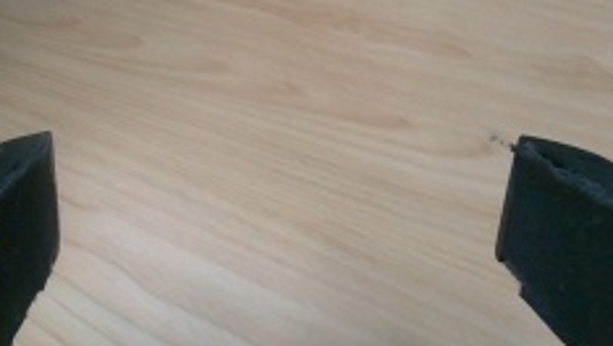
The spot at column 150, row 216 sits 202 millimeters from the camera.
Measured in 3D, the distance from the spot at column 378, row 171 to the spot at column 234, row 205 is 57 millimeters.
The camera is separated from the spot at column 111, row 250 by 191 millimeters.
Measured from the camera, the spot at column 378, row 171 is 223 millimeters away.
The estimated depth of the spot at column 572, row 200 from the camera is 85 millimeters.
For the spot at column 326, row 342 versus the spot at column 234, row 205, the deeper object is the spot at column 234, row 205.
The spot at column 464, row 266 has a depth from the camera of 197 millimeters.
